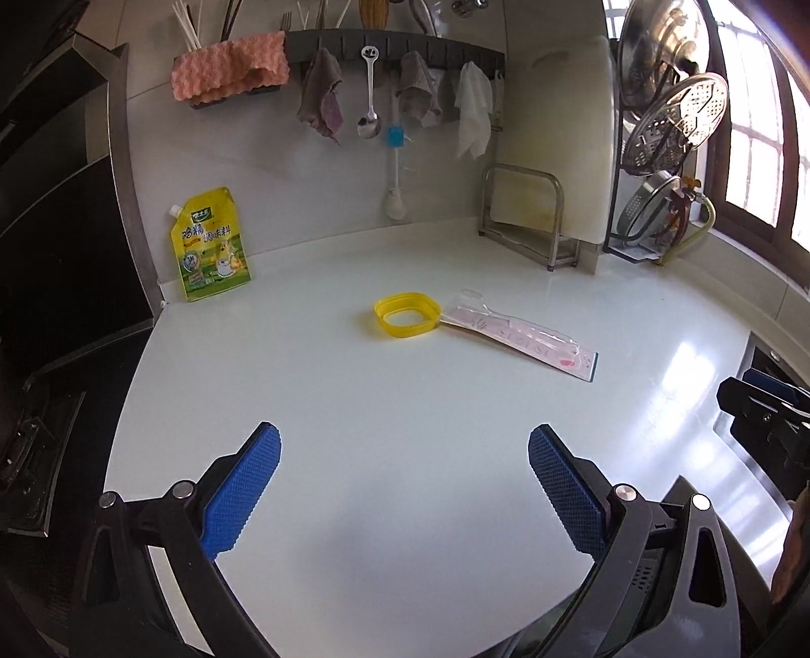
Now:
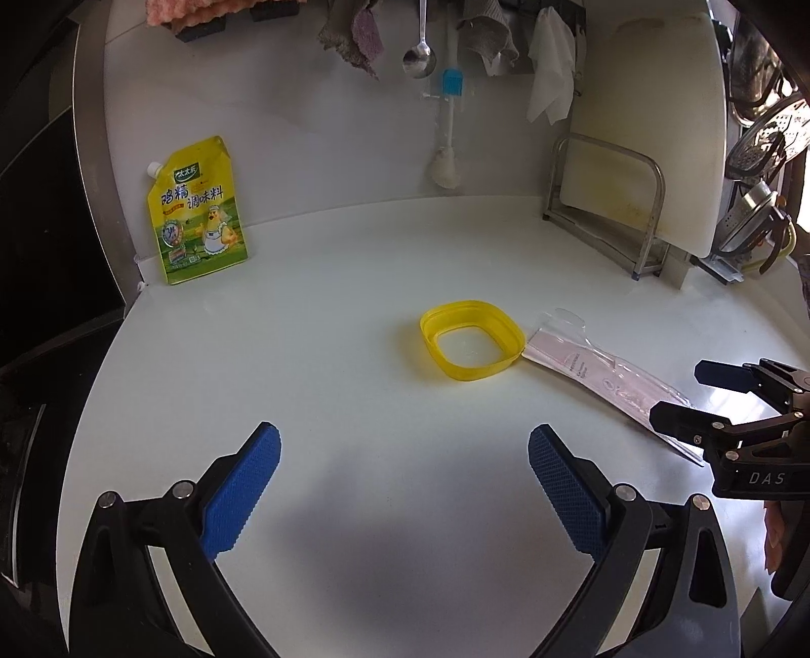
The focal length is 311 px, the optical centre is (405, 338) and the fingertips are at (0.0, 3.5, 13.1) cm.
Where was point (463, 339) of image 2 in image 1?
[403, 316]
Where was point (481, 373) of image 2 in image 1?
[412, 332]
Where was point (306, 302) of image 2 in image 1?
[298, 305]
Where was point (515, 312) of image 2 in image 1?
[437, 296]
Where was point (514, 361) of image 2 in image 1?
[435, 324]
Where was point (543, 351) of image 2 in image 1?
[455, 317]
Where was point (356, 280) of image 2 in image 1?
[332, 288]
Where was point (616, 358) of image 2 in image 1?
[511, 318]
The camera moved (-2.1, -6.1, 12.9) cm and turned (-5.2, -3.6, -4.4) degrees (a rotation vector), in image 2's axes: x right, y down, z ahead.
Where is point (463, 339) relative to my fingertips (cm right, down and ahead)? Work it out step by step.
In image 1: (403, 316)
Lens distortion: small
With the camera's turn undone = (403, 316) rotated by (5.2, 3.6, 4.4) degrees = (425, 288)
Parallax in y = 288 - 339 = -51 px
Pixels from centre = 288 - 338 = -50 px
Depth = (focal length * move down - pixels from centre * move ahead) / parallax = (311 * (-6.1) - (-50) * 12.9) / (-51) = (-1897.1 - (-645)) / (-51) = -1252.1 / (-51) = 24.6 cm
Right of the camera = (x - centre x) * depth / focal length = (463 - 405) * 24.6 / 311 = 4.6 cm
Down from the camera = (y - centre y) * depth / focal length = (339 - 338) * 24.6 / 311 = 0.1 cm
From the fingertips = (right, down, depth) - fingertips = (4.6, 0.1, 24.6) - (0.0, 3.5, 13.1) = (4.6, -3.4, 11.5) cm
Between the fingers? no
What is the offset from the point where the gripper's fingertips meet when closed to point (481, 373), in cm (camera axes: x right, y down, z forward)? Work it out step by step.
In image 1: (412, 332)
Lens distortion: small
With the camera's turn undone = (412, 332) rotated by (5.2, 3.6, 4.4) degrees = (433, 305)
Parallax in y = 305 - 373 = -68 px
Pixels from centre = 305 - 338 = -33 px
Depth = (focal length * move down - pixels from centre * move ahead) / parallax = (311 * (-6.1) - (-33) * 12.9) / (-68) = (-1897.1 - (-425.7)) / (-68) = -1471.4 / (-68) = 21.6 cm
Right of the camera = (x - centre x) * depth / focal length = (481 - 405) * 21.6 / 311 = 5.3 cm
Down from the camera = (y - centre y) * depth / focal length = (373 - 338) * 21.6 / 311 = 2.4 cm
From the fingertips = (right, down, depth) - fingertips = (5.3, 2.4, 21.6) - (0.0, 3.5, 13.1) = (5.3, -1.1, 8.5) cm
Between the fingers? no
